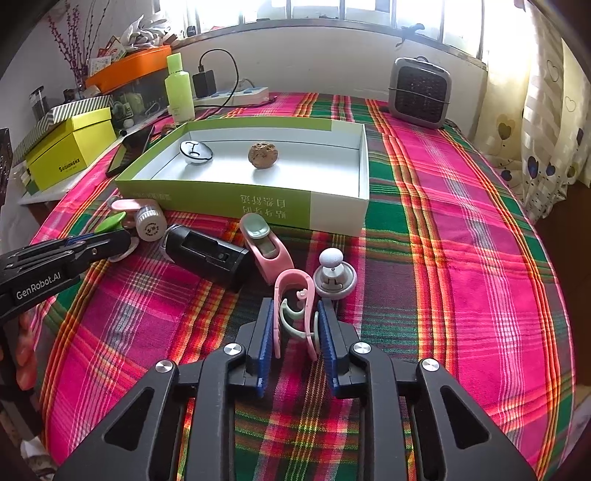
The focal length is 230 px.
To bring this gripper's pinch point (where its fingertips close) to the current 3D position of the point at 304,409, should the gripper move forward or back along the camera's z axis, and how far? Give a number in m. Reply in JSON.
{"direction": "back", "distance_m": 0.036}

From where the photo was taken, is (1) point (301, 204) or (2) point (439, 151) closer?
(1) point (301, 204)

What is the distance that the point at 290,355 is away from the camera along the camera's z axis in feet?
0.369

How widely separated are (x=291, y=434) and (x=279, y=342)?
0.163ft

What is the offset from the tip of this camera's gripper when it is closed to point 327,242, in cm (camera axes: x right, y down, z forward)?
(2.3, -4.1, 3.1)

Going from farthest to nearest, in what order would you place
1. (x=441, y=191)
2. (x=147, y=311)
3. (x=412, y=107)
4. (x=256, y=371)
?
(x=412, y=107)
(x=441, y=191)
(x=147, y=311)
(x=256, y=371)

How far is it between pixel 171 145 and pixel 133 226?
0.148 meters

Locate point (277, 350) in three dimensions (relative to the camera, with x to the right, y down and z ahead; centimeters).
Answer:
(-0.8, 5.0, 10.4)

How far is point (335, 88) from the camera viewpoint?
0.508m

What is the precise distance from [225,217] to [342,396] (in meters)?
0.156

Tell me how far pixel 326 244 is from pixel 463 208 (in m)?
0.157

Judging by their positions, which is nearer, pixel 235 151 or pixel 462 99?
pixel 235 151

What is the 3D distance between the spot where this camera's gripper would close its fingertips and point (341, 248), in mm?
56

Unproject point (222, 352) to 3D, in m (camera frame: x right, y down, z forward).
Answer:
(-0.026, 0.039, 0.076)

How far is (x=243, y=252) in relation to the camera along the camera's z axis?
133mm

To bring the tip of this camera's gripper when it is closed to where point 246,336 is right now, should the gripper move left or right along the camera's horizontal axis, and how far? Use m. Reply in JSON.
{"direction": "left", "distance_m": 0.021}

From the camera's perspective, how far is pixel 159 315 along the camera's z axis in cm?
12.6

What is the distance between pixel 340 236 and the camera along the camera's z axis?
164 mm

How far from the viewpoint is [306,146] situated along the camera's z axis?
0.252 metres

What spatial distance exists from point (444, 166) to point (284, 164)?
210mm

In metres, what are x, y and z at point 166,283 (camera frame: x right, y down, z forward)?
(-0.090, 0.025, 0.143)

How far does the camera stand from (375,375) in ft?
0.206

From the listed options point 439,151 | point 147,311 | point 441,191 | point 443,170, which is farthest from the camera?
point 439,151

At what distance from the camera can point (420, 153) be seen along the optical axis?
25.7 centimetres

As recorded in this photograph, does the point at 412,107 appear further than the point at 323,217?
Yes

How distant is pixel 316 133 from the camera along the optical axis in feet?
0.800

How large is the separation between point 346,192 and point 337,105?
314 mm
